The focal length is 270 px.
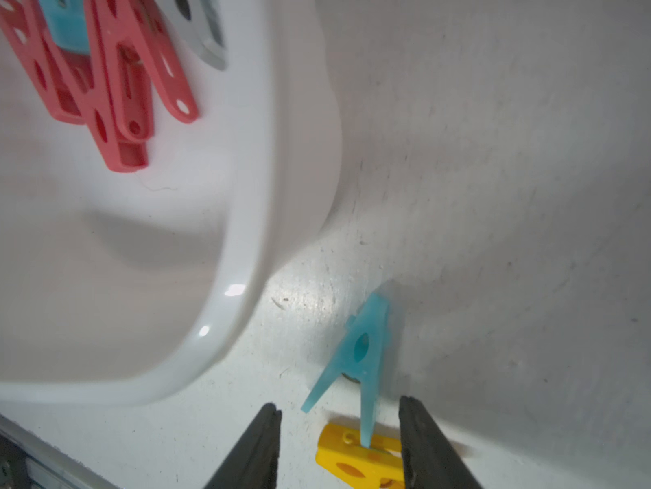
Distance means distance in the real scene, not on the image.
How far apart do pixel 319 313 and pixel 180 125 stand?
0.084m

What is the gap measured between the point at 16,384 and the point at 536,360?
0.495 ft

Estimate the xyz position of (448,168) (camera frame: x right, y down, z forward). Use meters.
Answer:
(0.036, -0.021, 0.083)

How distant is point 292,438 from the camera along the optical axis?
0.397 feet

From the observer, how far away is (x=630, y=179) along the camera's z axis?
74 mm

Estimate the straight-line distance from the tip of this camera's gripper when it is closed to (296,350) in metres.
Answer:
0.023

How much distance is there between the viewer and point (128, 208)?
114 mm

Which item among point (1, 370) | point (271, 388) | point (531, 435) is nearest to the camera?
point (1, 370)

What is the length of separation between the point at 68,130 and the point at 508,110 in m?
0.165

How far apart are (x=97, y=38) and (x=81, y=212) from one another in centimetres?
6.7

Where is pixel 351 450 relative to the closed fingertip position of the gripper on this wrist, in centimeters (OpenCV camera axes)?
(1.1, 2.1, 1.0)

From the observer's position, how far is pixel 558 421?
0.090m

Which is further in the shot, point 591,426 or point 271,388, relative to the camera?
point 271,388

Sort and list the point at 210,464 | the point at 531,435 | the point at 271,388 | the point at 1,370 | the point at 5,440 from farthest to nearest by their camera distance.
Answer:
the point at 5,440
the point at 210,464
the point at 271,388
the point at 531,435
the point at 1,370

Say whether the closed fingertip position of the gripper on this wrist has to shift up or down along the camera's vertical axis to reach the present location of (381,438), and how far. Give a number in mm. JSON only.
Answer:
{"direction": "down", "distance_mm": 18}

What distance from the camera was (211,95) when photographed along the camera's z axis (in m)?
0.092

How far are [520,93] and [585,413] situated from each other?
0.091m

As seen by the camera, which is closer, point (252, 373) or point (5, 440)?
point (252, 373)

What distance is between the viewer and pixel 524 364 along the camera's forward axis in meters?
0.089

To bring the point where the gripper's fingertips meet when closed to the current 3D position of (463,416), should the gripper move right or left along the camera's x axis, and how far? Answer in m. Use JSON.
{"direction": "right", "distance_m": 0.049}

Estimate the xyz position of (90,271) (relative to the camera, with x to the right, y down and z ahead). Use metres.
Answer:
(-0.100, 0.011, 0.110)

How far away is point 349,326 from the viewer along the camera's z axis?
0.101 metres

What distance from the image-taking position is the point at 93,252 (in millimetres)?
114

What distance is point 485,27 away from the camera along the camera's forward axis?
7.4 centimetres

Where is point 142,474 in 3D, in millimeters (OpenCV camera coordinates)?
(-116, 134, 162)

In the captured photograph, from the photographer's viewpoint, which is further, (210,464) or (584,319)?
(210,464)

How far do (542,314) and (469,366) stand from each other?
0.086 feet
